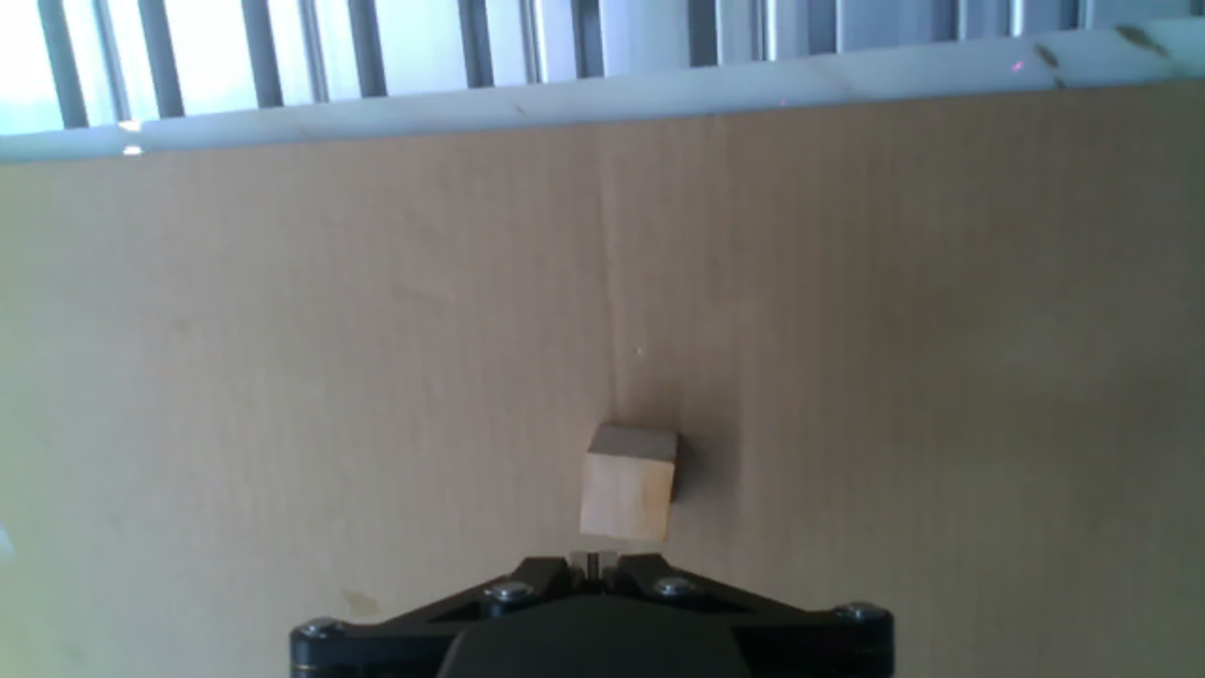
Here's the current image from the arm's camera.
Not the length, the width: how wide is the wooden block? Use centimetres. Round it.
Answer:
3 cm
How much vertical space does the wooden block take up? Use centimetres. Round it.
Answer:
3 cm
